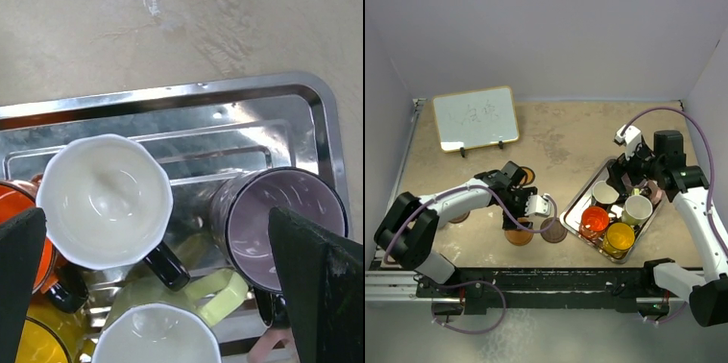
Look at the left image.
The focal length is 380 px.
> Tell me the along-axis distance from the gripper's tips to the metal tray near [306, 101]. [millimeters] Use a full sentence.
For the fingertips to be even with the metal tray near [306, 101], the arm must advance 193 mm.
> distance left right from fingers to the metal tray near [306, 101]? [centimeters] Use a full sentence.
The arm's lateral step to align the jaws with the metal tray near [306, 101] is 14.1 cm right.
